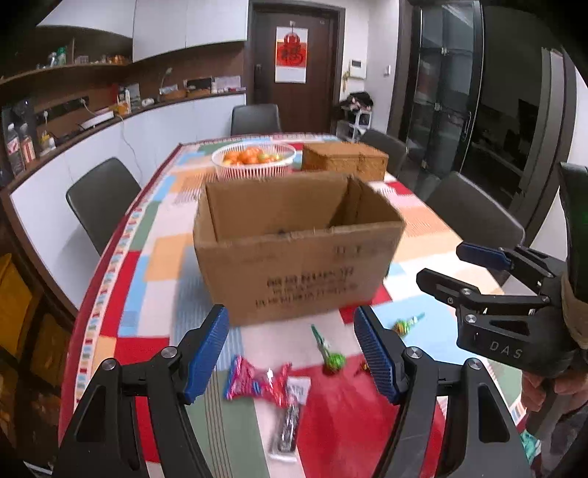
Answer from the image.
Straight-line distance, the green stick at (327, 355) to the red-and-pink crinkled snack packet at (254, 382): 103 mm.
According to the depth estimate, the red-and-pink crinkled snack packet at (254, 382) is 212 mm from the camera.
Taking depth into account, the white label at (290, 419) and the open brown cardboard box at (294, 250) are 183 mm apart.
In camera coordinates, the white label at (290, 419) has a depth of 193 mm.
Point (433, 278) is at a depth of 134 mm.
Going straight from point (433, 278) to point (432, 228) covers 454 mm.
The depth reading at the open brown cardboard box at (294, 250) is 216 mm.
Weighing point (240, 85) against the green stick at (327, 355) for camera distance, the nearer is the green stick at (327, 355).
